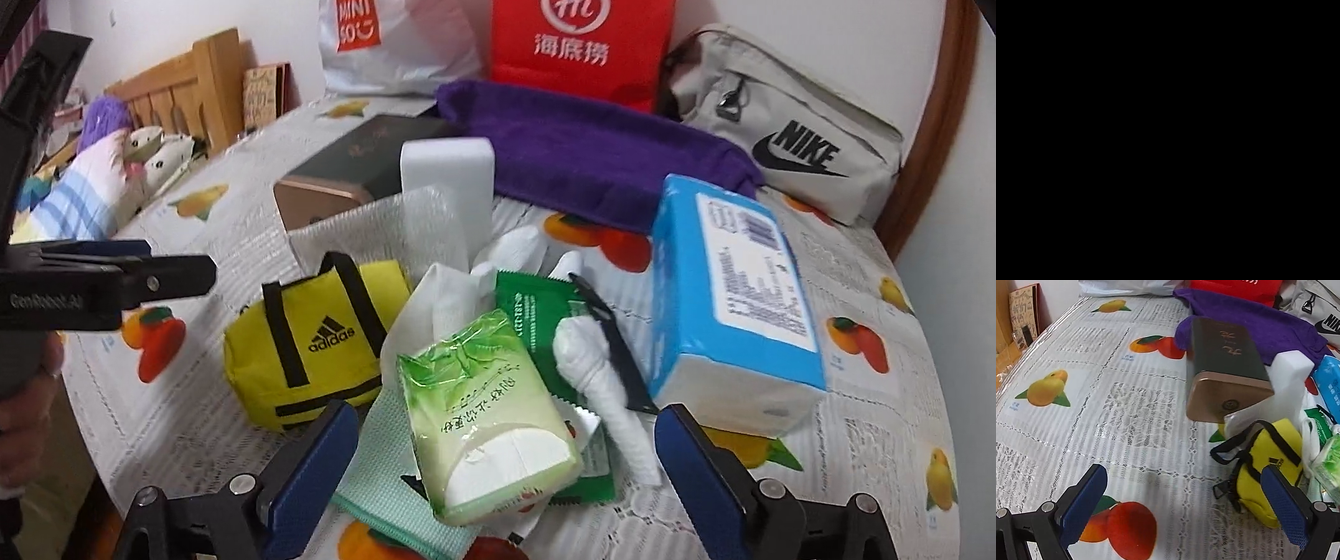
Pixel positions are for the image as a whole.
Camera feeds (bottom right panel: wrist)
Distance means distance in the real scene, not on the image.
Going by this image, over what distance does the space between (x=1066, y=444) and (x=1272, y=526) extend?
20.8cm

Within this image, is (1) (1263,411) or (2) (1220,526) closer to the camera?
(2) (1220,526)

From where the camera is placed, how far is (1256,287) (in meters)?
0.348

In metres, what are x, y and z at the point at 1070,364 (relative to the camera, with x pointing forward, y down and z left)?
(0.236, -0.076, 0.139)

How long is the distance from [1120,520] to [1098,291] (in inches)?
18.06

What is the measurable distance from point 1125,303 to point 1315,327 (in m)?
0.507

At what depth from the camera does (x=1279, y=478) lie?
8.6 cm

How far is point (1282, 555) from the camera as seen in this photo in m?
0.124

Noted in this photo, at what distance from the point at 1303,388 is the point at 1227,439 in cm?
10.9

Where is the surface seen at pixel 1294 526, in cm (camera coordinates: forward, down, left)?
(6.2, 4.9, -5.5)

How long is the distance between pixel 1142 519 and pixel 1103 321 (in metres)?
0.321

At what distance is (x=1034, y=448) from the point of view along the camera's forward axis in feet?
0.540

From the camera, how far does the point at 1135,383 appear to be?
0.736 feet

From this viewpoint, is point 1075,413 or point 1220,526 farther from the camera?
point 1075,413

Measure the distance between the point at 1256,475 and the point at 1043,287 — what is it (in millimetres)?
821

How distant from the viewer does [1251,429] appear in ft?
0.557

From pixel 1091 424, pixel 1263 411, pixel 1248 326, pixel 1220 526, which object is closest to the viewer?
pixel 1220 526

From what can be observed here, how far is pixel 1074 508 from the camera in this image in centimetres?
7.2

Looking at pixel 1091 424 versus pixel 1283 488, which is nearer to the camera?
pixel 1283 488

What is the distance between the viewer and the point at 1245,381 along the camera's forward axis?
0.156 m

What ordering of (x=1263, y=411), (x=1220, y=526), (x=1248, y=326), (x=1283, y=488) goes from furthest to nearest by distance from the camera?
(x=1248, y=326) → (x=1263, y=411) → (x=1220, y=526) → (x=1283, y=488)

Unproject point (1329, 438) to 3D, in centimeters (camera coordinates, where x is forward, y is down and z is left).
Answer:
(15.9, 2.4, -18.3)

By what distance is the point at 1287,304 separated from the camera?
0.384 metres
